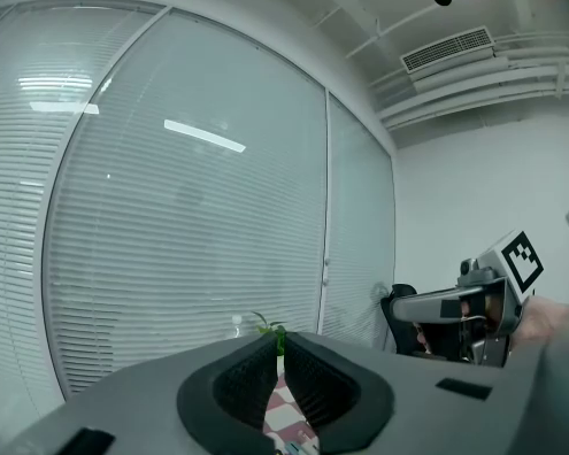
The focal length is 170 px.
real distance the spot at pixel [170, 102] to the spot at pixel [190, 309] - 75.8cm.
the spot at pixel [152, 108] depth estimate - 46.9cm.
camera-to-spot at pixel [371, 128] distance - 156.7cm.
